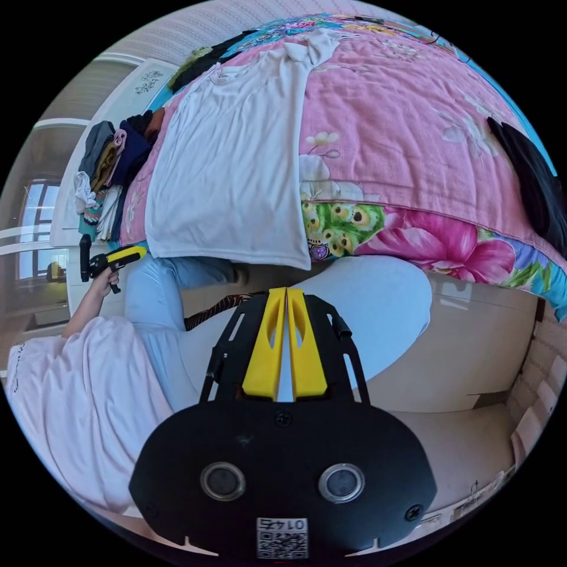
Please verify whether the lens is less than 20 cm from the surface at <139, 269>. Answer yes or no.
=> no
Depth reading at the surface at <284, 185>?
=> The surface at <284, 185> lies at roughly 17.2 cm from the camera.
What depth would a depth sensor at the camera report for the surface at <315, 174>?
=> As far as I can tell, the surface at <315, 174> is 15.9 cm from the camera.
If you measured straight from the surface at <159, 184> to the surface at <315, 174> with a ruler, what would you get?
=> The real-world distance between the surface at <159, 184> and the surface at <315, 174> is approximately 37.1 cm.
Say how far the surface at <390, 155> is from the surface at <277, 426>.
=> The surface at <390, 155> and the surface at <277, 426> are 22.9 cm apart.
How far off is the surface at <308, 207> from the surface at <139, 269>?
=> The surface at <139, 269> and the surface at <308, 207> are 47.3 cm apart.
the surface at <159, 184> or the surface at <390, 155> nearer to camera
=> Of the surface at <390, 155> and the surface at <159, 184>, the one nearer the lens is the surface at <390, 155>.
